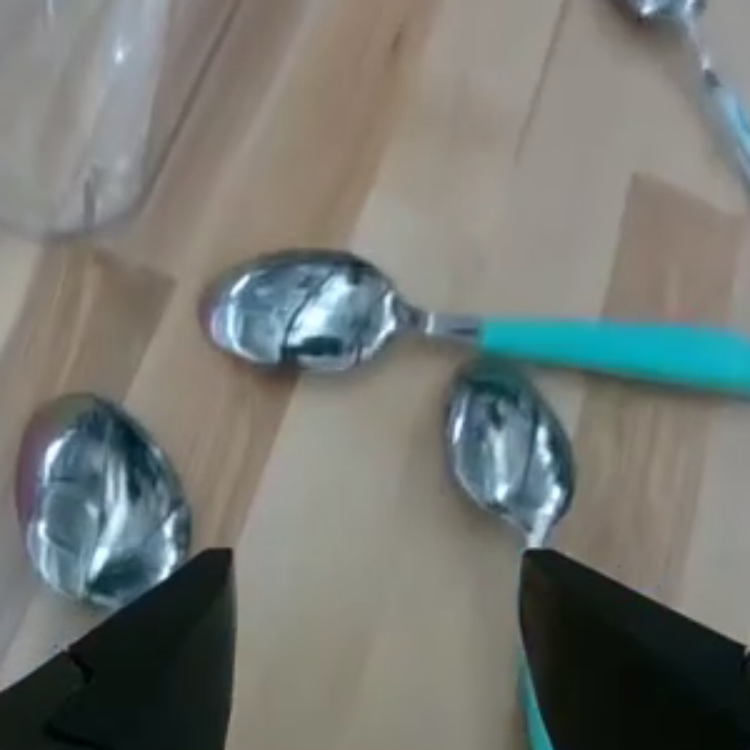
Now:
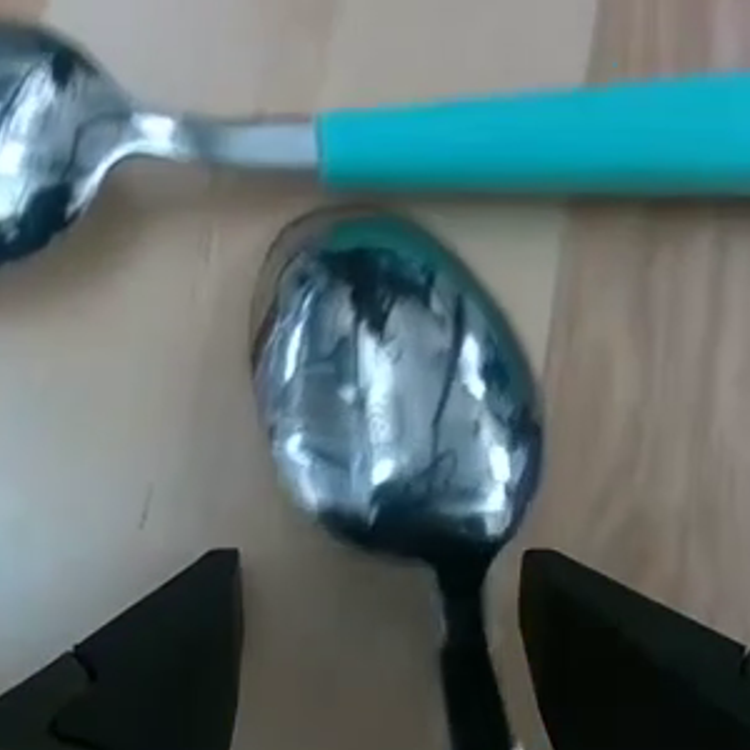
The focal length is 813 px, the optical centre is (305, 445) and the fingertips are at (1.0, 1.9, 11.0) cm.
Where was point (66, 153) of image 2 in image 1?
[362, 318]
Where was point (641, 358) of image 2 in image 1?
[616, 455]
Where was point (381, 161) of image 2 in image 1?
[508, 343]
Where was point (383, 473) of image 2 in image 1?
[506, 485]
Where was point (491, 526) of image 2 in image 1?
[549, 515]
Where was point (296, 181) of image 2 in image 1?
[468, 346]
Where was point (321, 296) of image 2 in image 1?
[470, 400]
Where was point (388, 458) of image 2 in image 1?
[504, 483]
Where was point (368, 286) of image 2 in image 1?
[493, 398]
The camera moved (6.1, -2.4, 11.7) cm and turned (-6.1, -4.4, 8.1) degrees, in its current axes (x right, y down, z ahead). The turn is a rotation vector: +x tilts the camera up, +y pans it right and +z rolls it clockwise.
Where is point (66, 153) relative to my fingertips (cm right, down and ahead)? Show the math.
Match in image 1: (362, 318)
Lens distortion: small
Corrected for the turn = (362, 318) rotated by (6.1, 4.4, -8.1) degrees = (402, 215)
Parallax in x = 402 − 66 = 336 px
Pixels from centre = 402 − 305 = 97 px
Depth = (focal length × move right − pixels from centre × move ahead) ÷ parallax = (813 × 6.1 − 97 × 11.7) ÷ 336 = (4959.3 − 1134.9) ÷ 336 = 3824.4 ÷ 336 = 11.4 cm
Right of the camera = (x − centre x) × depth ÷ focal length = (66 − 305) × 11.4 ÷ 813 = -3.4 cm
Down from the camera = (y − centre y) × depth ÷ focal length = (153 − 445) × 11.4 ÷ 813 = -4.1 cm
From the fingertips = (right, down, depth) − fingertips = (-3.4, -4.1, 11.4) − (1.0, 1.9, 11.0) = (-4.4, -6.0, 0.4) cm
Would closing now pinch that exact spot? no
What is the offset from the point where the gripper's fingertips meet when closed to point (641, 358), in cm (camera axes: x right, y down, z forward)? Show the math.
Match in image 1: (616, 455)
Lens distortion: small
Corrected for the turn = (616, 455) rotated by (6.1, 4.4, -8.1) degrees = (684, 317)
Parallax in x = 684 − 641 = 43 px
Pixels from centre = 684 − 305 = 379 px
Depth = (focal length × move right − pixels from centre × move ahead) ÷ parallax = (813 × 6.1 − 379 × 11.7) ÷ 43 = (4959.3 − 4434.3) ÷ 43 = 525 ÷ 43 = 12.2 cm
Right of the camera = (x − centre x) × depth ÷ focal length = (641 − 305) × 12.2 ÷ 813 = 5.0 cm
Down from the camera = (y − centre y) × depth ÷ focal length = (358 − 445) × 12.2 ÷ 813 = -1.3 cm
From the fingertips = (right, down, depth) − fingertips = (5.0, -1.3, 12.2) − (1.0, 1.9, 11.0) = (4.0, -3.2, 1.2) cm
Would closing now pinch that exact spot? no
